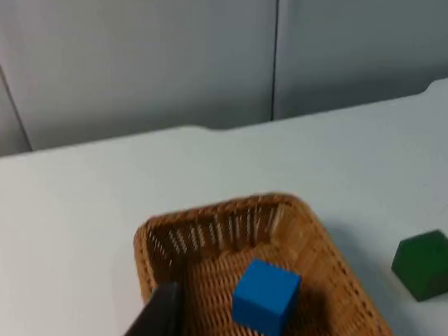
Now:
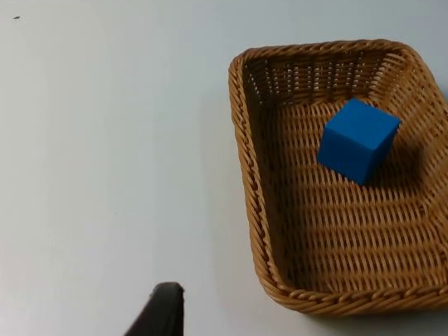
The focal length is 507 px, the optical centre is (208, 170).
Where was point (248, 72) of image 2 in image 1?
[153, 240]
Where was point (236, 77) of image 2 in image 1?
[141, 251]
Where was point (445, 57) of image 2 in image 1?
[331, 188]
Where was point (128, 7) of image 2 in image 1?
[27, 172]
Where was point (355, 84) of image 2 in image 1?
[256, 232]
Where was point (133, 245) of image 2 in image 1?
out of view
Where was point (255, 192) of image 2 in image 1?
out of view
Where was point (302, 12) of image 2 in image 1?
[198, 157]
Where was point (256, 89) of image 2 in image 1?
[164, 253]
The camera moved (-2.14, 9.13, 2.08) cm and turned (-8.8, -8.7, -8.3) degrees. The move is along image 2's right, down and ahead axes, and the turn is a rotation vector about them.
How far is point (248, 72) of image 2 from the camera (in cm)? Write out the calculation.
Same point in image 1: (153, 240)
Lens distortion: small
With the camera's turn undone = (153, 240) rotated by (8.8, 8.7, 8.3) degrees = (226, 159)
Shift in y = 159 - 72 = 87 px
Pixels from centre = 159 - 170 = -11 px
Depth = (focal length · move down - pixels from centre · move ahead) / shift = (507 · 9.13 - (-11) · 2.08) / 87 = (4628.91 - (-22.88)) / 87 = 4651.79 / 87 = 53.5 cm
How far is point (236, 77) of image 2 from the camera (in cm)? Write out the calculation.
Same point in image 1: (141, 251)
Lens distortion: small
With the camera's turn undone = (141, 251) rotated by (8.8, 8.7, 8.3) degrees = (213, 167)
Shift in y = 167 - 77 = 90 px
Pixels from centre = 167 - 170 = -3 px
Depth = (focal length · move down - pixels from centre · move ahead) / shift = (507 · 9.13 - (-3) · 2.08) / 90 = (4628.91 - (-6.24)) / 90 = 4635.15 / 90 = 51.5 cm
